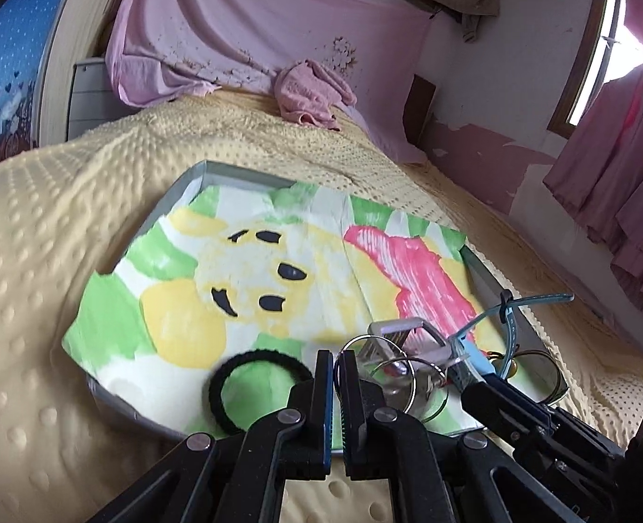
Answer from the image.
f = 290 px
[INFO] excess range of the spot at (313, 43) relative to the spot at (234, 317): 41.3 inches.
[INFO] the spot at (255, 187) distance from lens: 11.2 inches.
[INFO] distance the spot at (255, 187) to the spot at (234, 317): 6.5 inches.
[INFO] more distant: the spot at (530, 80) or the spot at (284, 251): The spot at (530, 80).
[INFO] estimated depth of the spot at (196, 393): 4.4 inches.
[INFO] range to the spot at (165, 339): 4.9 inches.
